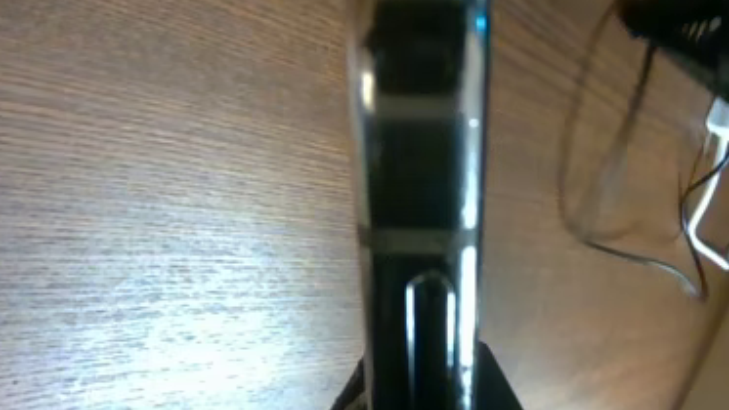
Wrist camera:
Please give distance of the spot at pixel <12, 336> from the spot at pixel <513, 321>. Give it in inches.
11.9 in.

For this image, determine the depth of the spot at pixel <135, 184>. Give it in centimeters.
21.7 cm.

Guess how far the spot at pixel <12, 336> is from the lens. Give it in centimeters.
21.4 cm.

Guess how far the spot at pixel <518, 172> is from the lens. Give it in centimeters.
35.9 cm.

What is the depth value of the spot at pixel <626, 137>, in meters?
0.428 m.

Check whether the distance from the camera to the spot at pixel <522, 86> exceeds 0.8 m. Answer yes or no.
No.

